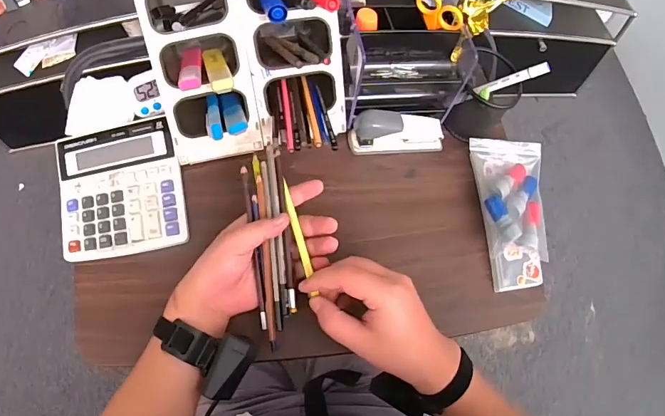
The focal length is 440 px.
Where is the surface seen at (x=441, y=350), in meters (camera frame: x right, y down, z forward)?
(0.109, 0.129, 0.392)

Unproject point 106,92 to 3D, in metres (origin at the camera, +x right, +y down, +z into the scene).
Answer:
(-0.304, -0.164, 0.534)

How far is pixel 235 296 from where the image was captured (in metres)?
0.43

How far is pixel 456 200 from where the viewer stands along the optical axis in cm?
55.6

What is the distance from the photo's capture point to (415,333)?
1.248 ft

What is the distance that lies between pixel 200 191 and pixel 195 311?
165mm

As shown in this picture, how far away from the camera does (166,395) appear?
376 millimetres

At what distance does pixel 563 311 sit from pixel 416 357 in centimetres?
118.6

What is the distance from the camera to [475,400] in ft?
1.26

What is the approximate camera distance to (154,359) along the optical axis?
38.9cm

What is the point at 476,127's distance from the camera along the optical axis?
21.85 inches

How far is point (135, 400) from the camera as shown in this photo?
361 mm

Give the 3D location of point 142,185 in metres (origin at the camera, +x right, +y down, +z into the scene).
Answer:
(-0.224, -0.028, 0.488)

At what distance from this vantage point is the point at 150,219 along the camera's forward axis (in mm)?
477
